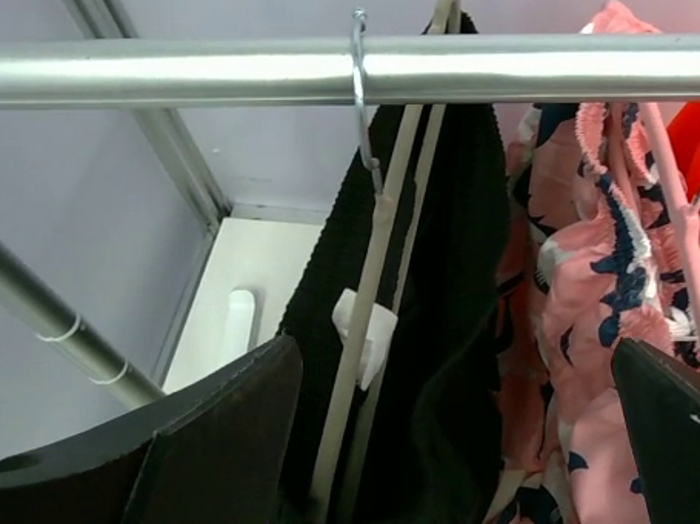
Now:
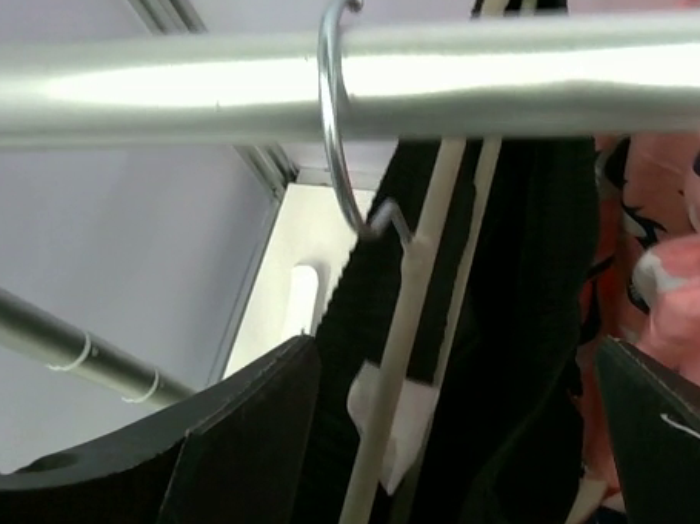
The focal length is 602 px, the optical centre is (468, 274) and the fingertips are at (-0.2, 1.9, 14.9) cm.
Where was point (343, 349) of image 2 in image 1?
[325, 288]
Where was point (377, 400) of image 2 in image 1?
[355, 316]
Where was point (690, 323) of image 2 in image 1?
[580, 285]
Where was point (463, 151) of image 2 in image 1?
[412, 143]
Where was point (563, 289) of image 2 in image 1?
[484, 268]
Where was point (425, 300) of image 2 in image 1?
[386, 246]
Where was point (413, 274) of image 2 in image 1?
[381, 222]
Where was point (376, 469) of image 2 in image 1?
[354, 369]
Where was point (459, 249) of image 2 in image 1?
[407, 224]
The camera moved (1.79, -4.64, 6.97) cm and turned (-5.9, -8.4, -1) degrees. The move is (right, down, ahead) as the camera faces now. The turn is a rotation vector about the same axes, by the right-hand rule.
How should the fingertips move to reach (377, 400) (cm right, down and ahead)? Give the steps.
Same point in image 1: (355, 316)
Lens distortion: small
Corrected for the turn = (355, 316) rotated by (5.9, 8.4, 1) degrees = (445, 252)
Parallax in y = 252 − 400 = -148 px
Pixels from centre = 252 − 274 = -22 px
Depth = (focal length × move down − pixels from centre × move ahead) ÷ parallax = (602 × (-4.64) − (-22) × 6.97) ÷ (-148) = (-2793.28 − (-153.34)) ÷ (-148) = -2639.94 ÷ (-148) = 17.8 cm
Right of the camera = (x − centre x) × depth ÷ focal length = (377 − 468) × 17.8 ÷ 602 = -2.7 cm
Down from the camera = (y − centre y) × depth ÷ focal length = (400 − 274) × 17.8 ÷ 602 = 3.7 cm
From the fingertips = (right, down, depth) − fingertips = (-2.7, 3.7, 17.8) − (-0.2, 1.9, 14.9) = (-2.5, 1.8, 2.9) cm
Between the fingers? no
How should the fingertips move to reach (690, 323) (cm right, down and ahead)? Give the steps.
Same point in image 1: (580, 285)
Lens distortion: small
Corrected for the turn = (580, 285) rotated by (5.9, 8.4, 1) degrees = (676, 225)
Parallax in y = 225 − 323 = -98 px
Pixels from centre = 225 − 274 = -49 px
Depth = (focal length × move down − pixels from centre × move ahead) ÷ parallax = (602 × (-4.64) − (-49) × 6.97) ÷ (-98) = (-2793.28 − (-341.53)) ÷ (-98) = -2451.75 ÷ (-98) = 25.0 cm
Right of the camera = (x − centre x) × depth ÷ focal length = (690 − 468) × 25.0 ÷ 602 = 9.2 cm
Down from the camera = (y − centre y) × depth ÷ focal length = (323 − 274) × 25.0 ÷ 602 = 2.0 cm
From the fingertips = (right, down, depth) − fingertips = (9.2, 2.0, 25.0) − (-0.2, 1.9, 14.9) = (9.4, 0.1, 10.1) cm
Between the fingers? no
